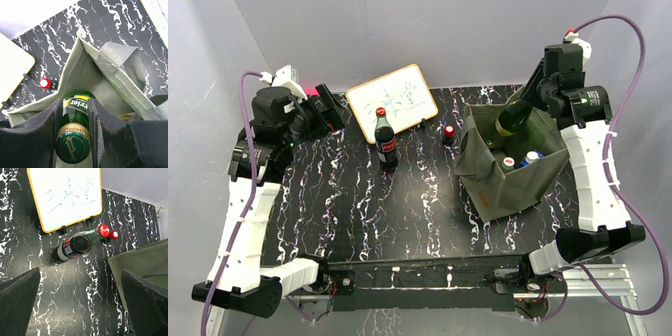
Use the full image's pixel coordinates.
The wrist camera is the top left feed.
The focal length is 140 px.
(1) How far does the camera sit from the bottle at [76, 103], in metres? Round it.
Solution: 0.15
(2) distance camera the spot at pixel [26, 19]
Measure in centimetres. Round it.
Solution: 55
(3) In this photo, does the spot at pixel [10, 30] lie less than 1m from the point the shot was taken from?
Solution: yes
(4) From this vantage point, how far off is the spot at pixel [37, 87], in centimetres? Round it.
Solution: 56
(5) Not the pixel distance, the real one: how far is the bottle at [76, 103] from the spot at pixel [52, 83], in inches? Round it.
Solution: 15
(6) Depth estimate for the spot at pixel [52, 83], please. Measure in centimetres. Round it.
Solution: 51
